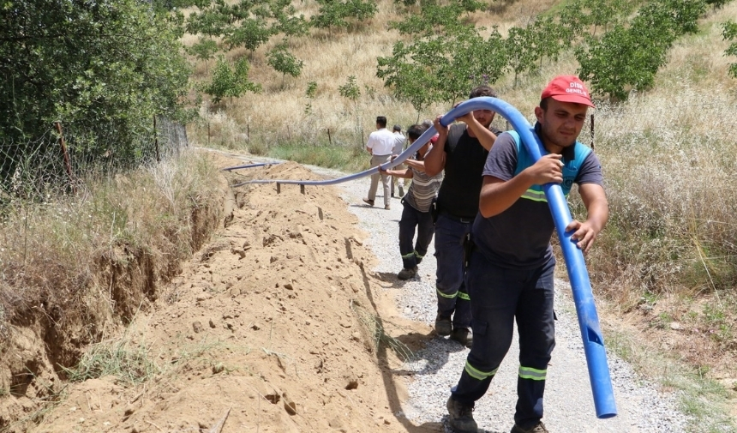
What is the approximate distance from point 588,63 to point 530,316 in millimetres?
19648

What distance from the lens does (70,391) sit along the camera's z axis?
15.2 feet

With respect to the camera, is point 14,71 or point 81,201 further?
point 14,71

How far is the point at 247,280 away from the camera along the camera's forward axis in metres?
5.66

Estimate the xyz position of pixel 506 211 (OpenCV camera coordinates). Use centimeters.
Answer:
(78, -3, 356)

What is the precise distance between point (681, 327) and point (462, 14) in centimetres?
4406

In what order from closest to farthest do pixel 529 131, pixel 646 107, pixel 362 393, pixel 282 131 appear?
1. pixel 529 131
2. pixel 362 393
3. pixel 646 107
4. pixel 282 131

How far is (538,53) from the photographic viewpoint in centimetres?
2869

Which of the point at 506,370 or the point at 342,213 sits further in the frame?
the point at 342,213

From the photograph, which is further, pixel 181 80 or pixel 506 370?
pixel 181 80

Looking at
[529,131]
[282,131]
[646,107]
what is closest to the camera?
[529,131]

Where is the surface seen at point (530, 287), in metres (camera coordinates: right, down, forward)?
(0.96, 0.42, 3.73)

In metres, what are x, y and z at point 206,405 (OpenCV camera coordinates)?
(-0.89, 1.03, 3.44)

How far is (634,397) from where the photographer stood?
4.75m

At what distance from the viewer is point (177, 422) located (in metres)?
3.33

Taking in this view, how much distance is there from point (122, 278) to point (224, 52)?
4348cm

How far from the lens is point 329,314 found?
18.2ft

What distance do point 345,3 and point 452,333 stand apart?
48.0 metres

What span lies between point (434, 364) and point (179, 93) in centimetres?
1200

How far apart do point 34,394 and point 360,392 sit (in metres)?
2.51

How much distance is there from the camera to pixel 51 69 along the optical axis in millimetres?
8188

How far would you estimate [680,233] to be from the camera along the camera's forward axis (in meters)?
7.10

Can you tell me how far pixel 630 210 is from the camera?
7.76m
